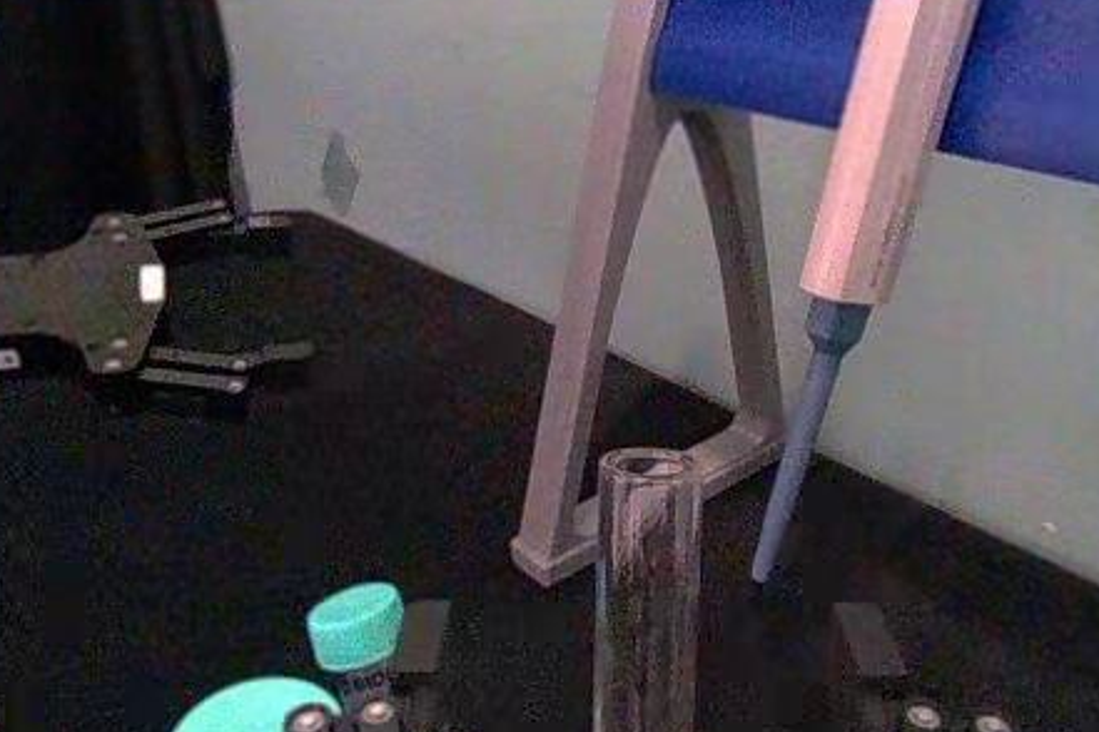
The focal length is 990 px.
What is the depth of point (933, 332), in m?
0.448
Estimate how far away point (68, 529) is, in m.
0.467
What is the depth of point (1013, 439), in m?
0.433
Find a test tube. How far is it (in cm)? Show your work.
Pixel: (649, 496)
Endpoints: (597, 640), (696, 642)
Apparent size = √((696 − 597)² + (642 − 640)²) = 99 px
Actual size ≈ 1.6 cm
Distance = focal length × actual size / apparent size = 990 × 1.6 / 99 = 16.0 cm
